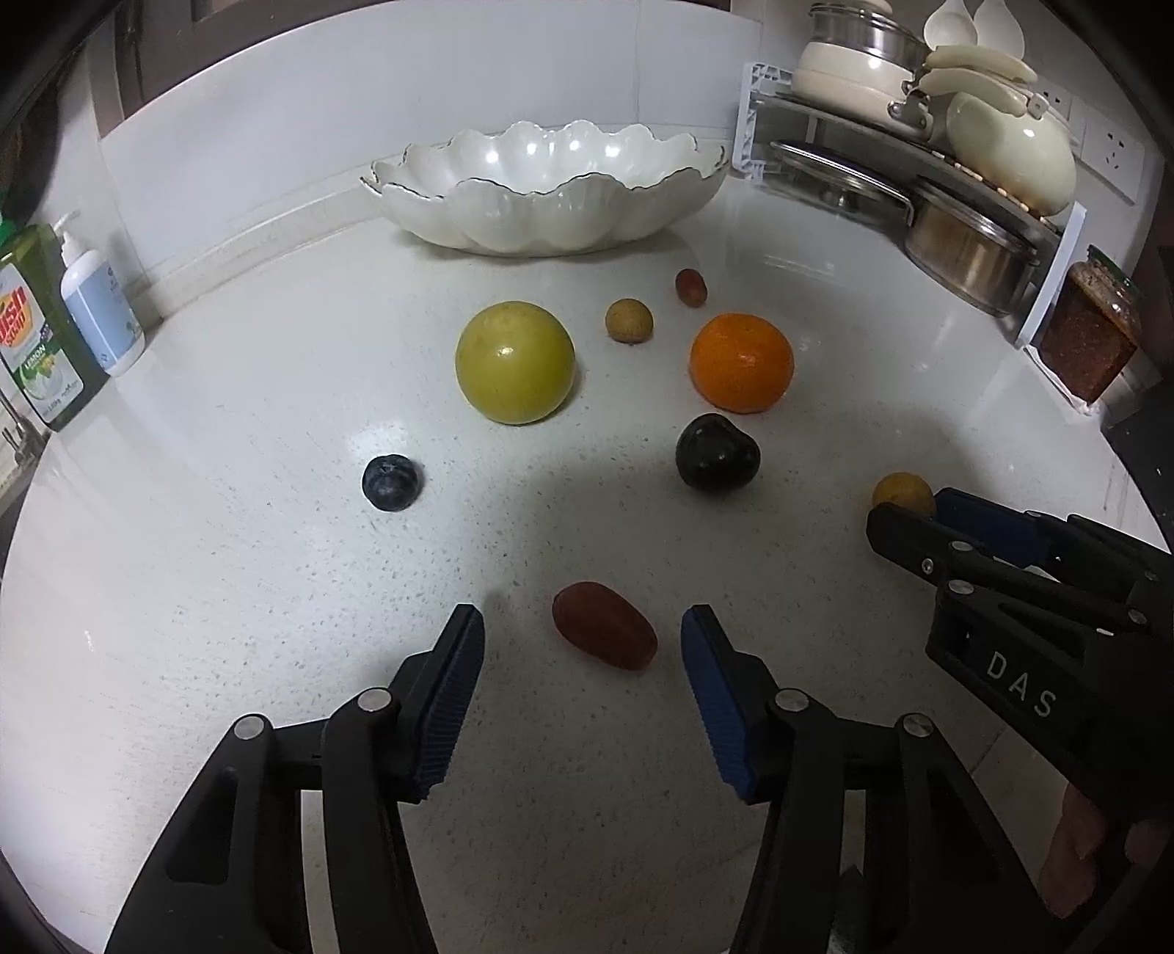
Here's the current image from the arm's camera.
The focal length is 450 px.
Of the large yellow-green fruit at pixel (x=515, y=362) and the red oblong fruit at pixel (x=602, y=635), the smaller one in real life is the red oblong fruit.
Vertical direction in the photo, the red oblong fruit at pixel (x=602, y=635) to the blueberry at pixel (x=392, y=481): up.
To reach the blueberry at pixel (x=392, y=481), the small tan fruit at pixel (x=628, y=321) would have to move horizontally in the image, toward the left.
To get to the spot where the orange at pixel (x=742, y=362) is, the small tan fruit at pixel (x=628, y=321) should go, by the camera's axes, 4.1 centimeters right, 3.1 centimeters down and 3.8 centimeters back.
Pushing the small tan fruit at pixel (x=628, y=321) to the red oblong fruit at pixel (x=602, y=635) moves it, in depth from the camera, closer
the location of the orange at pixel (x=742, y=362) relative to the dark plum-like fruit at pixel (x=715, y=452), in camera left/right, up/down, forward/back: 1.8 centimeters right, 3.8 centimeters up and 1.8 centimeters forward
With respect to the large yellow-green fruit at pixel (x=515, y=362), the dark plum-like fruit at pixel (x=715, y=452) is positioned to the right in the frame.
To place the blueberry at pixel (x=392, y=481) at the red oblong fruit at pixel (x=602, y=635), the robot would have to move it horizontally to the right in the image.
